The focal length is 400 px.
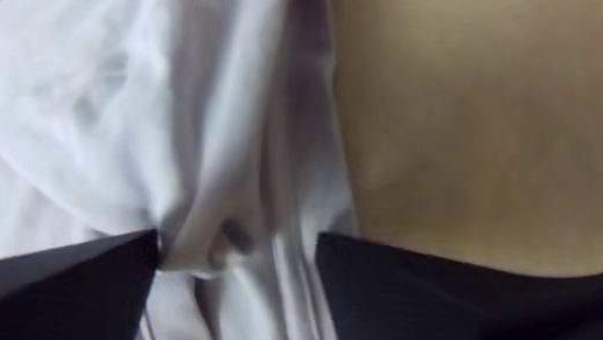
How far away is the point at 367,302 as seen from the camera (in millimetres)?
94

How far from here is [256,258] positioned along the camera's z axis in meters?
0.131

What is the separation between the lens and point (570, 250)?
0.105 m

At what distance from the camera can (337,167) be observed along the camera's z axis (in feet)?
0.420

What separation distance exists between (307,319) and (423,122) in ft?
0.233

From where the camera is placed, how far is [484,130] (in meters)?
0.119

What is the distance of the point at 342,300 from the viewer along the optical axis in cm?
11.1

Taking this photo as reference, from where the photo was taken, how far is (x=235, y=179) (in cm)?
12.1

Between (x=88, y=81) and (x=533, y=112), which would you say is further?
(x=88, y=81)

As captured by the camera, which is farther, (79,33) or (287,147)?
(79,33)

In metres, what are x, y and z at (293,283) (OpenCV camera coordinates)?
(-0.002, 0.036, 0.124)

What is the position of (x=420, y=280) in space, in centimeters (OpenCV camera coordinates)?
(2.3, 2.1, 7.2)

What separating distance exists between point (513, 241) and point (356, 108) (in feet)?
0.220

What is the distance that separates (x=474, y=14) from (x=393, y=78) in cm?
4.0

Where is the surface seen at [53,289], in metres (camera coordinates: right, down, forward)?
(-0.043, 0.022, 0.059)

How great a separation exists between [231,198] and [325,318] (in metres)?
0.048

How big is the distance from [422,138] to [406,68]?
2.4 cm

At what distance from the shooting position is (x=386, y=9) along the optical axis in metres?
0.134

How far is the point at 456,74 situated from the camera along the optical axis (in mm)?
124

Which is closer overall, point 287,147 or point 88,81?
point 287,147

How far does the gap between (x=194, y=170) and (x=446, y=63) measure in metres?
0.089
